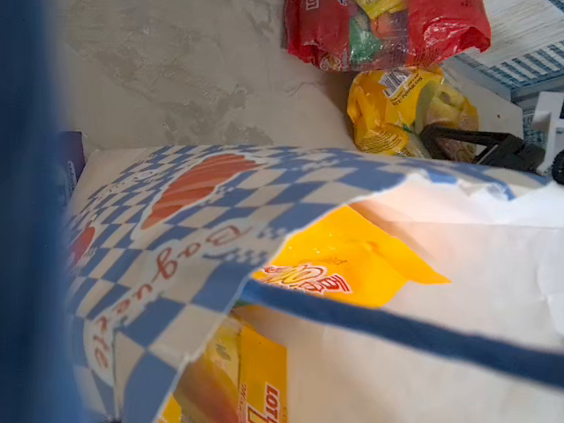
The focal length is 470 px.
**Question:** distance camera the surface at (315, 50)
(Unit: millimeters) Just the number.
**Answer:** 521

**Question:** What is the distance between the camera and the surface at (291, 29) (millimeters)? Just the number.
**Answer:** 522

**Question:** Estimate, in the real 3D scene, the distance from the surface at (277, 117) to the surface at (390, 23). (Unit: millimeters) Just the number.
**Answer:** 127

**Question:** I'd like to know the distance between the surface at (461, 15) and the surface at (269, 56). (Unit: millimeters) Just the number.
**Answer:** 167

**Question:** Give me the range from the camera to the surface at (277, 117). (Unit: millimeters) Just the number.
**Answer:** 504

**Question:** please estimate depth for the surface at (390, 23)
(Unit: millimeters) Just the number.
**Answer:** 493

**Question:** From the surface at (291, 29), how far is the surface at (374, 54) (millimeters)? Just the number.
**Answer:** 85

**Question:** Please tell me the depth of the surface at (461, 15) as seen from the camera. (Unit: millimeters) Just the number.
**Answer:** 489

